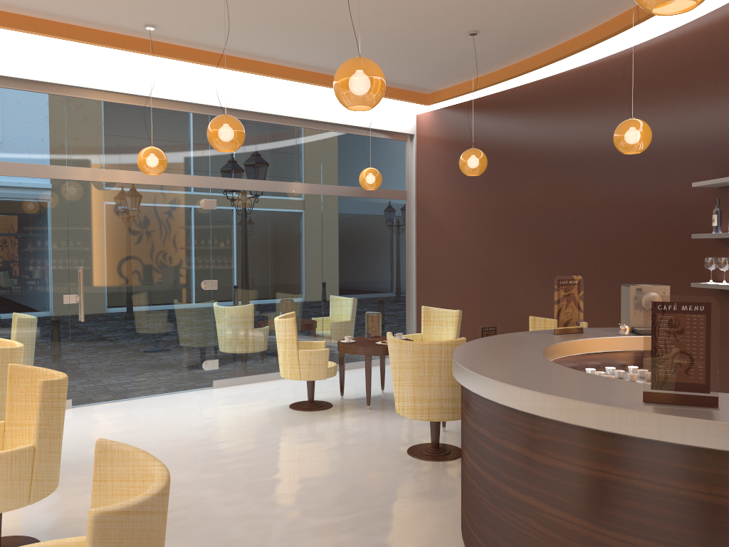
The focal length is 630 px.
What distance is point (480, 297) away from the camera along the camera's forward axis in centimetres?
868

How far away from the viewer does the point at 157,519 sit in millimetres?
1852

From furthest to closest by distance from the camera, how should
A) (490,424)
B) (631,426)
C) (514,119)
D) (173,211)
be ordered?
(514,119) → (173,211) → (490,424) → (631,426)

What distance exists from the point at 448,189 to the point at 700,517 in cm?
723

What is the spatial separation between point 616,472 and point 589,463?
110 mm

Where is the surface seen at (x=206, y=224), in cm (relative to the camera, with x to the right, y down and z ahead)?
(-196, -60, 781)

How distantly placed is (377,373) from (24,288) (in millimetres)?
4532

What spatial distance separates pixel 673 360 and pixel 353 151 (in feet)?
23.4

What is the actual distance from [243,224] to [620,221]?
14.8ft

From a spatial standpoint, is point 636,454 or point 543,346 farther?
point 543,346

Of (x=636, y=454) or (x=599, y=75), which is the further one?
(x=599, y=75)

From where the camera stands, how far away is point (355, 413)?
6643 mm

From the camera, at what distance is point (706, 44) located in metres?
5.64

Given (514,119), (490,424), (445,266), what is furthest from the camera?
(445,266)

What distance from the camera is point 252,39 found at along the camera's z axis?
6.83 metres

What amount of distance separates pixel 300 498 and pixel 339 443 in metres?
1.28

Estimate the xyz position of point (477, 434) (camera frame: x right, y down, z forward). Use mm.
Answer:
(566, 805, 3165)

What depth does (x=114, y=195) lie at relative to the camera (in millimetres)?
7147

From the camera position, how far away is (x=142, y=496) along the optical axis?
1.79 metres

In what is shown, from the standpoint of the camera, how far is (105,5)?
19.3 feet

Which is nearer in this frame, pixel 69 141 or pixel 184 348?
pixel 69 141

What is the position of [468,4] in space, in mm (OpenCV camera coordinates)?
(968, -2513, 5903)

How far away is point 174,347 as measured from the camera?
7596 millimetres
